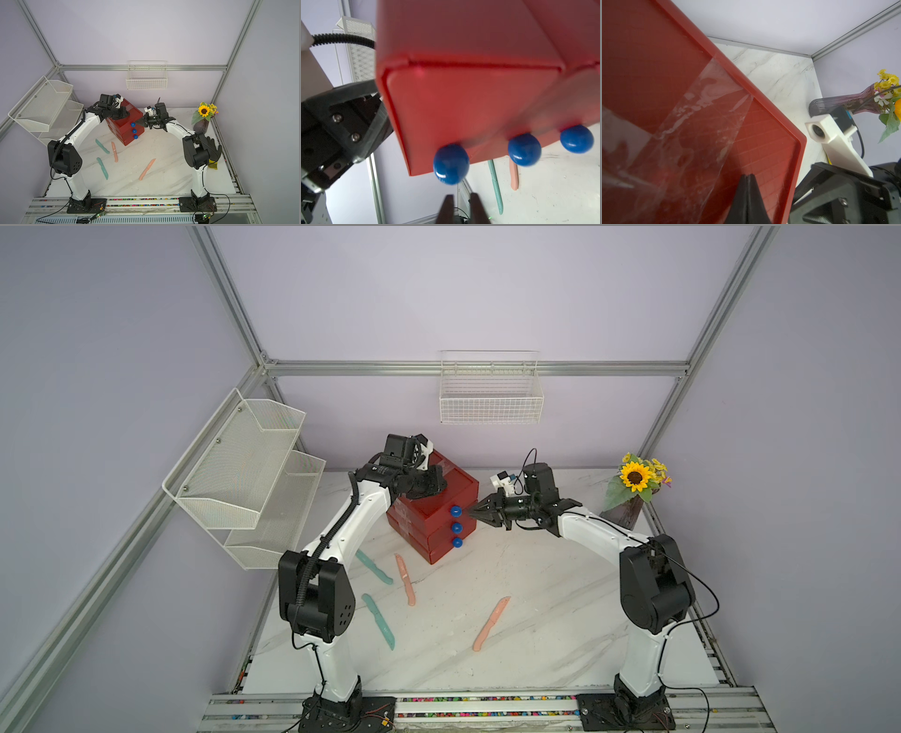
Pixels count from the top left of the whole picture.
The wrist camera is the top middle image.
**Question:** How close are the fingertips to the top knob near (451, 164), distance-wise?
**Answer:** 2.6 cm, roughly.

